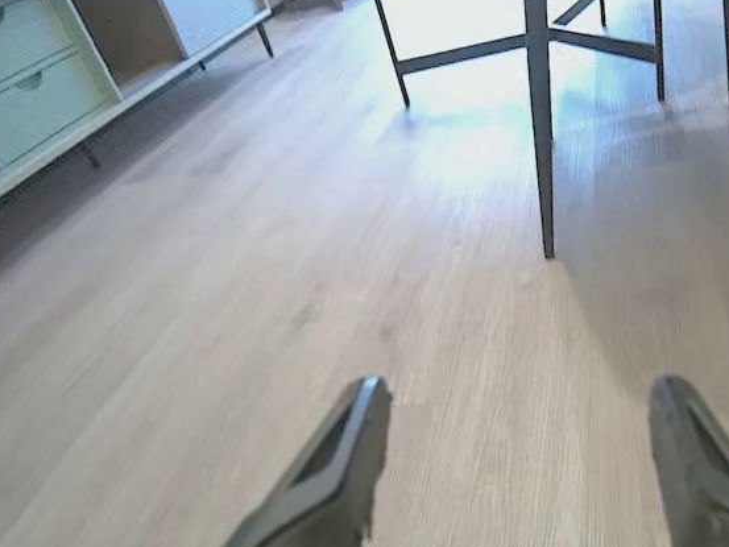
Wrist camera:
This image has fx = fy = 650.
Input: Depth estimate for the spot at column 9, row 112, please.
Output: Close to 68.1 in.
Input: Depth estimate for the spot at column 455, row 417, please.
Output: Close to 30.8 in.
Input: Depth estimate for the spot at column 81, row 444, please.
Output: Close to 40.3 in.
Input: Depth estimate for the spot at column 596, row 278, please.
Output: Close to 35.6 in.
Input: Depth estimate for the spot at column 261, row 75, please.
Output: Close to 103.3 in.
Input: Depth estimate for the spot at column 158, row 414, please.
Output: Close to 39.9 in.
